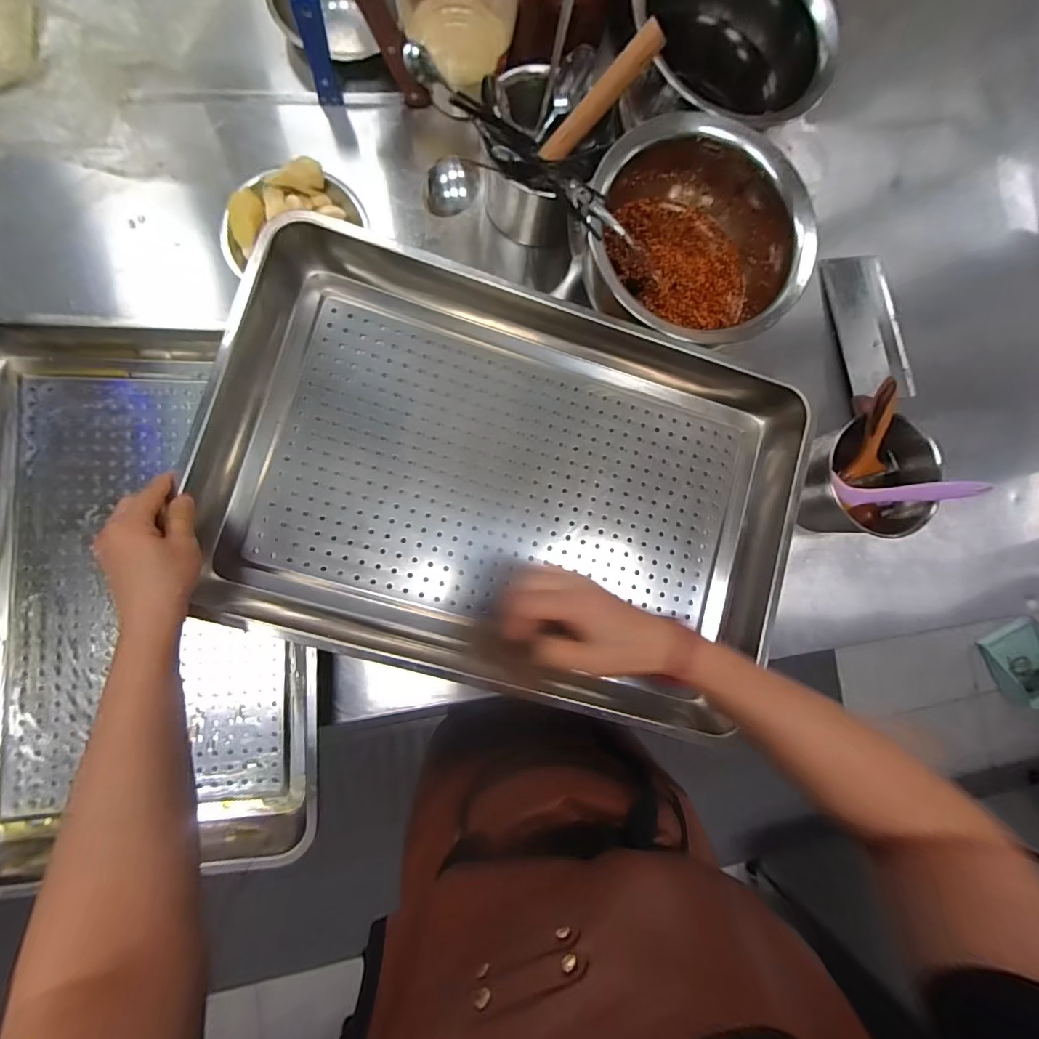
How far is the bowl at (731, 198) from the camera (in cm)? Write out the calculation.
Opposite edges: (700, 112), (702, 346)
Physical size ~ 27.5 cm
Size in the image = sqrt((702 - 700)**2 + (346 - 112)**2) = 234 px
Focal length ~ 450 px
Distance = focal length * physical size / size in the image = 450 * 27.5 / 234 = 52.9 cm
